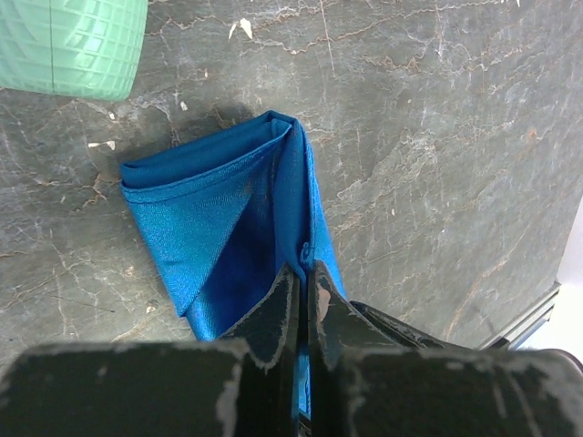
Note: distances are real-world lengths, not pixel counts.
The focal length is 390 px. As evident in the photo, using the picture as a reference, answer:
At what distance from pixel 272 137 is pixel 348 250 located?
0.116m

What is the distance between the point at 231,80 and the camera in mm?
167

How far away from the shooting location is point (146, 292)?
174mm

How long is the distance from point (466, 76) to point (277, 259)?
0.209 meters

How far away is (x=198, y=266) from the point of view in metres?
0.166

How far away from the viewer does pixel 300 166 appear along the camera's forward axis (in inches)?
6.21

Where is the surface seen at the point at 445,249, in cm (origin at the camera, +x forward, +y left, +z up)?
(34.0, -13.6, -2.8)

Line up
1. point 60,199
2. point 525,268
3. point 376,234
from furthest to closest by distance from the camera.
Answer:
point 525,268 > point 376,234 > point 60,199

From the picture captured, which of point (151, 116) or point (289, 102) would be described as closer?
point (151, 116)

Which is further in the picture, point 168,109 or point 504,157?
point 504,157

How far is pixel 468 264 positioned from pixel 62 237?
351 millimetres

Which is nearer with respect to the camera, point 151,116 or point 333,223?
point 151,116

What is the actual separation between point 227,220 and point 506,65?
27.1cm

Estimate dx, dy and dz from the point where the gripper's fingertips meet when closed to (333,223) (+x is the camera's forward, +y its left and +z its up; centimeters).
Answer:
(8.8, -2.1, 1.6)

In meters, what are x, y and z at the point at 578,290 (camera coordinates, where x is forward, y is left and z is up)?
(0.629, -0.479, -0.121)

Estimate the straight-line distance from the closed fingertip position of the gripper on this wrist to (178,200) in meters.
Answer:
0.055

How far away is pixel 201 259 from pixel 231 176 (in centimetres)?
3.7

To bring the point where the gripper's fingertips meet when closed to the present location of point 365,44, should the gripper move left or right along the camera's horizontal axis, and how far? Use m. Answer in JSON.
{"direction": "right", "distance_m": 0.034}

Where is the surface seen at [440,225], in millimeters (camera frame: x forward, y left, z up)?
(319, -123, -6)

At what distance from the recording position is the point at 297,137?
0.523 ft

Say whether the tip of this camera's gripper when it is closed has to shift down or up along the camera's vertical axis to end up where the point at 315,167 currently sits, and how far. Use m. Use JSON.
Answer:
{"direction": "up", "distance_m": 0.047}

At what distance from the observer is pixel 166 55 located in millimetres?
148

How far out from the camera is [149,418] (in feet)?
0.100

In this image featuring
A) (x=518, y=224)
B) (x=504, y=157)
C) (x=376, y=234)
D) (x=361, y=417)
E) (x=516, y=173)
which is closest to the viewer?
(x=361, y=417)

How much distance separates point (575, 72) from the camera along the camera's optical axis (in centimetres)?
39.6

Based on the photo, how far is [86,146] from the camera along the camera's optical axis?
142mm

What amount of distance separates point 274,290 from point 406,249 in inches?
8.32
